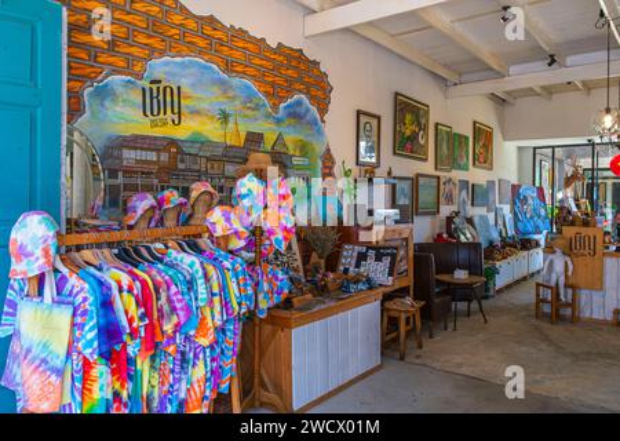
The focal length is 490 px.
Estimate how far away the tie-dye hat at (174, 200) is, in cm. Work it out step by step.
Endpoints: (157, 200), (187, 200)
Actual size ~ 17.9 cm
Size in pixels = 187 - 157 = 30 px
Depth = focal length * actual size / size in pixels = 490 * 17.9 / 30 = 292.4 cm
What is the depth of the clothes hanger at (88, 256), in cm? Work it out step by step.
Endpoints: (80, 257), (98, 257)
Actual size ~ 8.7 cm
Size in pixels = 98 - 80 = 18 px
Depth = focal length * actual size / size in pixels = 490 * 8.7 / 18 = 236.8 cm
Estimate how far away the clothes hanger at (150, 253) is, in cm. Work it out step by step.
Endpoints: (140, 245), (162, 261)
Actual size ~ 13.8 cm
Size in pixels = sqrt((162 - 140)**2 + (261 - 245)**2) = 27 px
Depth = focal length * actual size / size in pixels = 490 * 13.8 / 27 = 250.4 cm
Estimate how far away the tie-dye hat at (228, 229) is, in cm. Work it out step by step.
Endpoints: (214, 206), (239, 249)
Actual size ~ 27.8 cm
Size in pixels = sqrt((239 - 214)**2 + (249 - 206)**2) = 50 px
Depth = focal length * actual size / size in pixels = 490 * 27.8 / 50 = 272.4 cm
